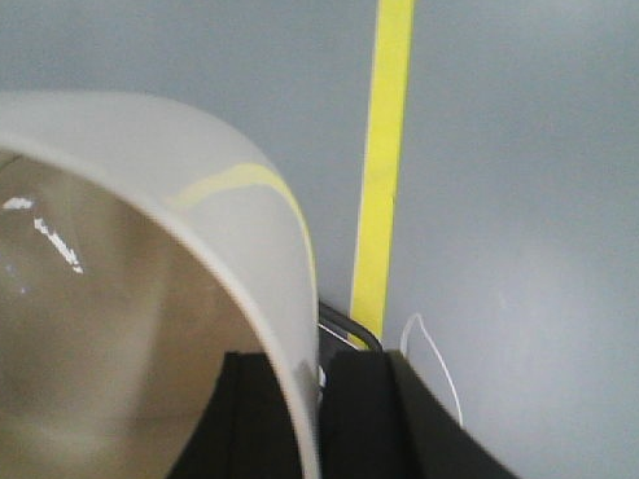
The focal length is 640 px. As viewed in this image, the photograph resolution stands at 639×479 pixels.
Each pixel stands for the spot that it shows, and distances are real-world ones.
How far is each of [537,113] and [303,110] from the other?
38.4 centimetres

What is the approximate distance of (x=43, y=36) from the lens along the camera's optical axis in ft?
3.586

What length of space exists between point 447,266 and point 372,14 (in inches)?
17.48

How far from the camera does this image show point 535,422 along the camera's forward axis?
107.5cm

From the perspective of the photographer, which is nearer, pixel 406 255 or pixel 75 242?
pixel 75 242

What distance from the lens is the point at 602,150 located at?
3.438 ft

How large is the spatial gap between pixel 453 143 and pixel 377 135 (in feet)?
0.418

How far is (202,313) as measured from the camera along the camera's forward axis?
0.190m

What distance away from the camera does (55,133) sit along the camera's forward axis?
0.092 meters

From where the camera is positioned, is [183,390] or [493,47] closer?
[183,390]

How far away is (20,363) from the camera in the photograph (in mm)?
200

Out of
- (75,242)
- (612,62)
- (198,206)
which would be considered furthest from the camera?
(612,62)

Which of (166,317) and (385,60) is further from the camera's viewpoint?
(385,60)

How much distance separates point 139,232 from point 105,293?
2.6cm

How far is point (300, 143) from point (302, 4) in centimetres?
23.1

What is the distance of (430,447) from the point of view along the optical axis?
0.086m

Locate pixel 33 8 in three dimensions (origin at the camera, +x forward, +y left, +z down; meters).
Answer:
(1.094, 0.491, -0.398)

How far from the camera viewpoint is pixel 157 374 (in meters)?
0.197

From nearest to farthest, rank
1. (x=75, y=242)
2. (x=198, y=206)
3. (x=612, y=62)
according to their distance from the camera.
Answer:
(x=198, y=206) < (x=75, y=242) < (x=612, y=62)

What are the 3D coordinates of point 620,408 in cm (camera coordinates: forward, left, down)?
(107.9, -49.5, 27.9)

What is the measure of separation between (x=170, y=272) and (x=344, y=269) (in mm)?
942

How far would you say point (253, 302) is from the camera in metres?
0.091

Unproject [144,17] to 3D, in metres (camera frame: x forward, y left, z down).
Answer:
(1.078, 0.296, -0.377)
